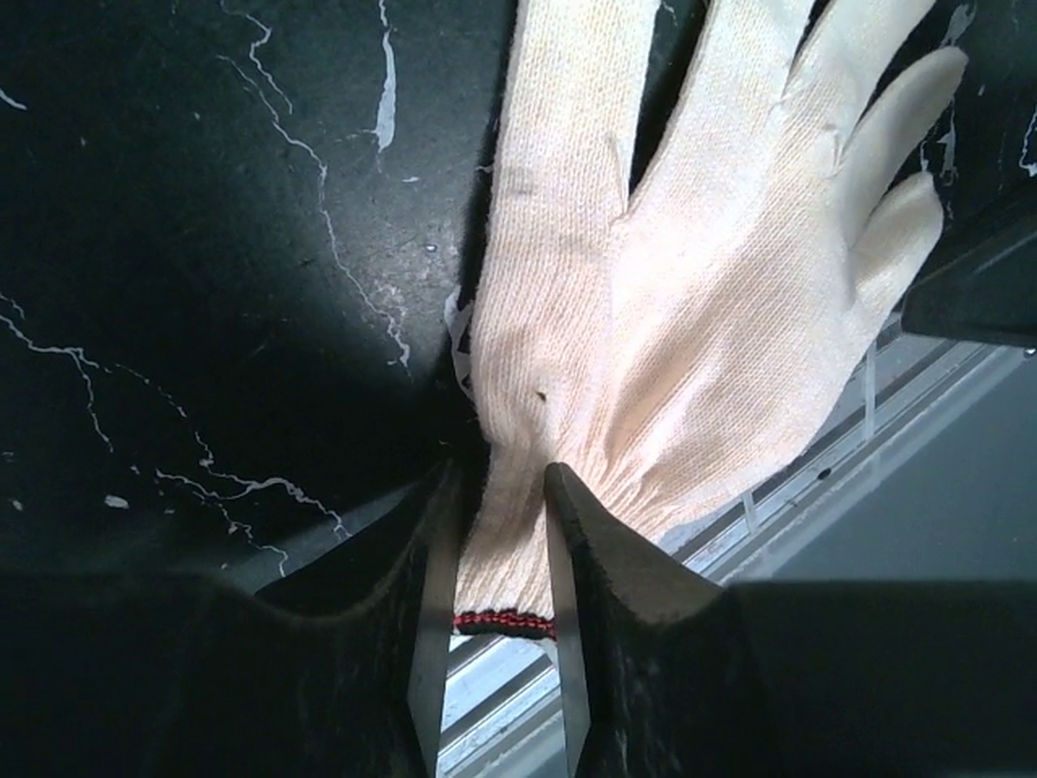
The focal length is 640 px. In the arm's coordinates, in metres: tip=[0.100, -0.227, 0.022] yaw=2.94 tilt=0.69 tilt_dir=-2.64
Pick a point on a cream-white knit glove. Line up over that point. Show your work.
Cream-white knit glove: pixel (671, 336)
Where the gripper would land: (502, 474)
Offset right in the image ≈ 0.053 m
Offset up in the image ≈ 0.023 m
Image right, in the arm's axes = (cos(yaw), sin(yaw)) = (cos(2.94), sin(2.94)) = (-0.980, 0.200)
Image up, in the arm's axes = (-sin(yaw), cos(yaw)) = (-0.200, -0.980)
Move = offset right · image right + offset up · image up = 0.053 · (-0.980, 0.200) + 0.023 · (-0.200, -0.980) = (-0.057, -0.012) m
Target = tip + move = (0.100, -0.227) + (-0.057, -0.012) = (0.043, -0.239) m
Length of the move = √((-0.057)² + (-0.012)²) = 0.058 m
Already lined up (within 0.02 m)? 0.058 ≥ 0.02, so no
